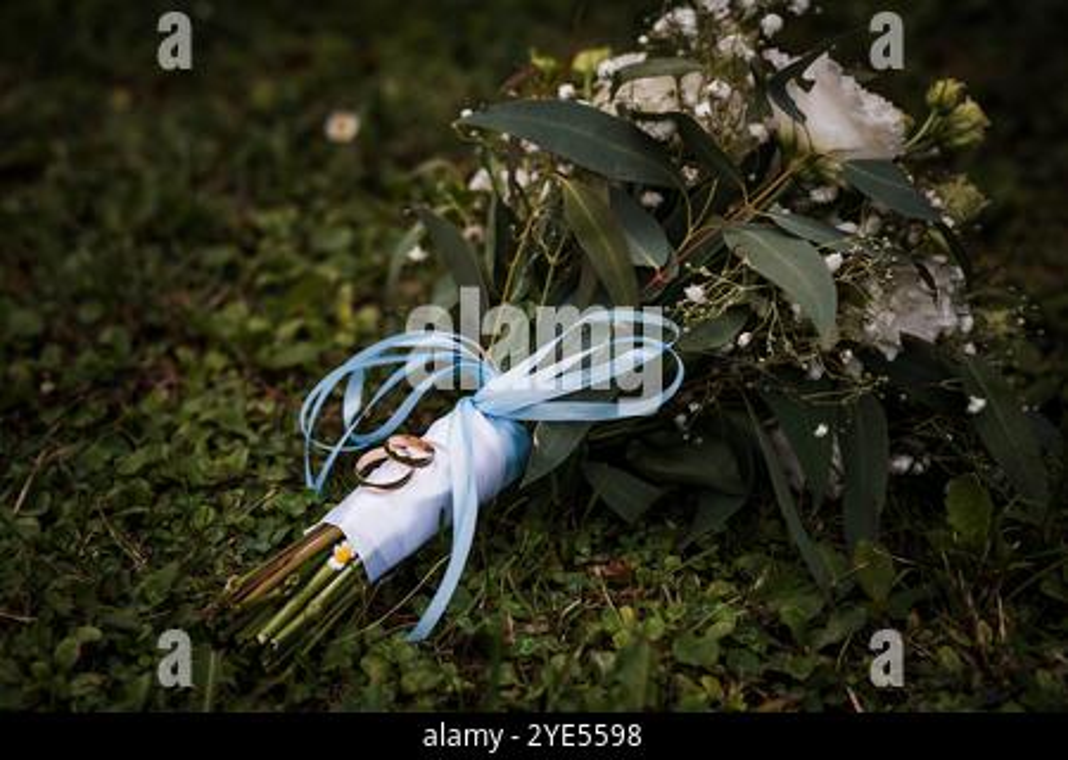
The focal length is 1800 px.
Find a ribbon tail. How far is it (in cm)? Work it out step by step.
Pixel: (459, 518)
Edges: (426, 637), (471, 402)
Size in pixels = √((471 − 426)² + (637 − 402)²) = 239 px
Physical size ≈ 10.4 cm
Depth = focal length × physical size ÷ size in pixels = 1800 × 10.4 ÷ 239 = 78.3 cm
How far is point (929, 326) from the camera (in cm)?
81.8
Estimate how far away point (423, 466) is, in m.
0.792
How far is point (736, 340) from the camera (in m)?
0.813
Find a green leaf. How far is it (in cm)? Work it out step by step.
Pixel: (582, 138)
Edges: (461, 119), (675, 172)
Size in pixels = √((675 − 461)² + (172 − 119)²) = 220 px
Physical size ≈ 9.8 cm
Depth = focal length × physical size ÷ size in pixels = 1800 × 9.8 ÷ 220 = 80.2 cm
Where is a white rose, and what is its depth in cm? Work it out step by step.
Pixel: (841, 117)
Edges: (789, 93), (903, 143)
Size in pixels = √((903 − 789)² + (143 − 93)²) = 124 px
Physical size ≈ 5.5 cm
Depth = focal length × physical size ÷ size in pixels = 1800 × 5.5 ÷ 124 = 79.8 cm
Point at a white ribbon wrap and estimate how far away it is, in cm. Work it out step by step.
Pixel: (423, 495)
Edges: (352, 545), (520, 426)
Size in pixels = √((520 − 352)² + (545 − 426)²) = 206 px
Physical size ≈ 9.0 cm
Depth = focal length × physical size ÷ size in pixels = 1800 × 9.0 ÷ 206 = 78.6 cm
